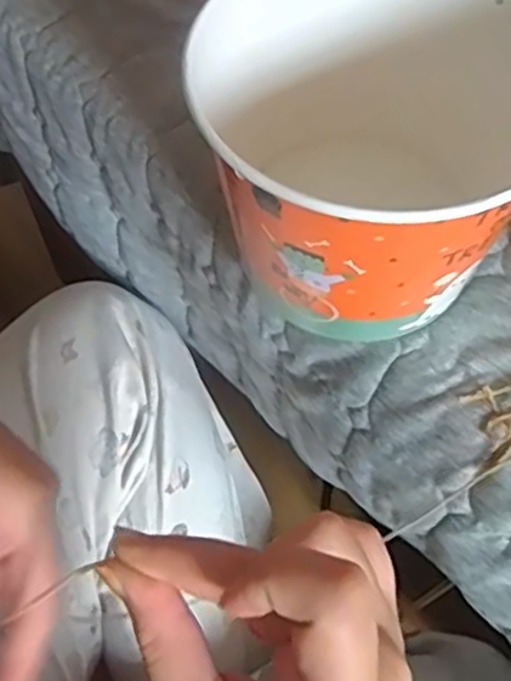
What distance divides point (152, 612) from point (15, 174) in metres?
0.90

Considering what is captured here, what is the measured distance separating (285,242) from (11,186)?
82.7cm

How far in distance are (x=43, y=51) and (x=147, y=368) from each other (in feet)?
0.77

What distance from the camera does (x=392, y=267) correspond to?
0.32 m

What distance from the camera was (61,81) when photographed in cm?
48.1

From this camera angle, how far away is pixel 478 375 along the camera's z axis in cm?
38.5

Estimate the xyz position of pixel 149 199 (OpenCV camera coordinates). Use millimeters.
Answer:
(-70, -95, 496)

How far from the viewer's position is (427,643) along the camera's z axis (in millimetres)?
576

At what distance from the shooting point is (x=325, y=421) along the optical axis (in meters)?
0.46

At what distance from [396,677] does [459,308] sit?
0.21 meters

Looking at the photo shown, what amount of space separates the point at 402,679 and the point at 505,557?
181mm

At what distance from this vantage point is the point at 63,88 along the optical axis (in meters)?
0.48

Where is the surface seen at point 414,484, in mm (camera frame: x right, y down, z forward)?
(84, 74, 420)

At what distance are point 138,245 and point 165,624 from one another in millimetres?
380

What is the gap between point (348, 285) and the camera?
334mm

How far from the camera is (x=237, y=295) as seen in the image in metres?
0.46

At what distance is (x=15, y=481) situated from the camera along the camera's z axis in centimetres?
31.3

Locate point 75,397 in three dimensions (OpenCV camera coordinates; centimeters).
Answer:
(-12.6, 3.7, 54.0)
